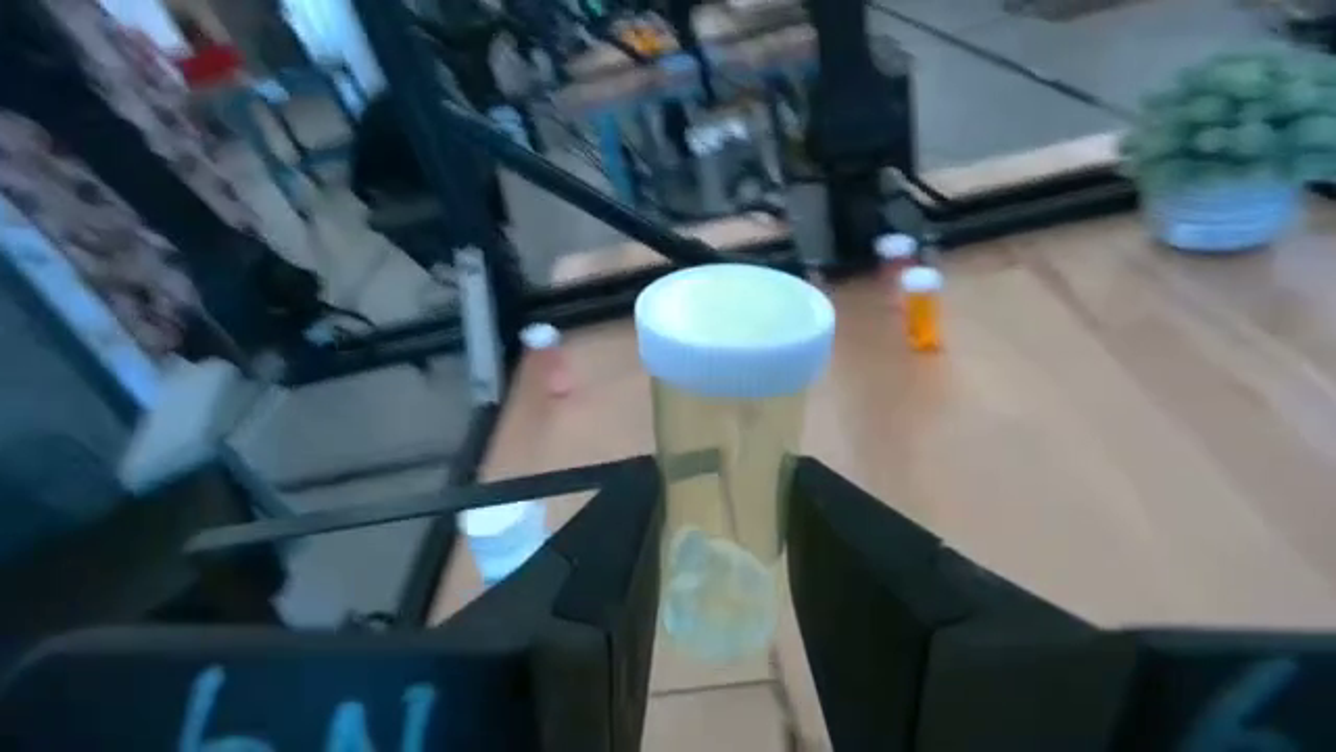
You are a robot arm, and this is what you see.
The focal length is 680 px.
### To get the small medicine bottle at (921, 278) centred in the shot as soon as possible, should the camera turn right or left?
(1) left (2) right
(2)

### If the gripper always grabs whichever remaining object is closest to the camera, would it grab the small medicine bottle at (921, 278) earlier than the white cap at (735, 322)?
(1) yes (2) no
(2)

